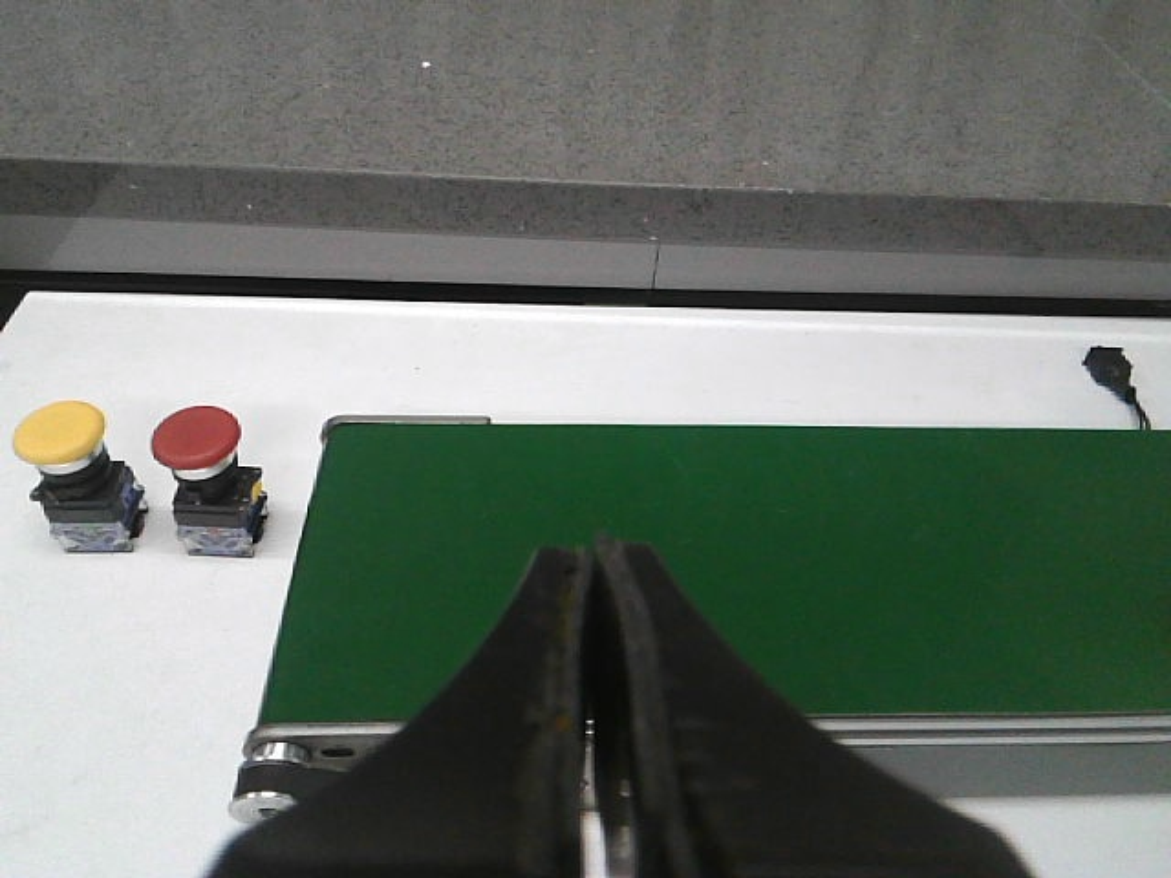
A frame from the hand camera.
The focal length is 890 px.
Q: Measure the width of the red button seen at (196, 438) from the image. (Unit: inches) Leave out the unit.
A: 1.5
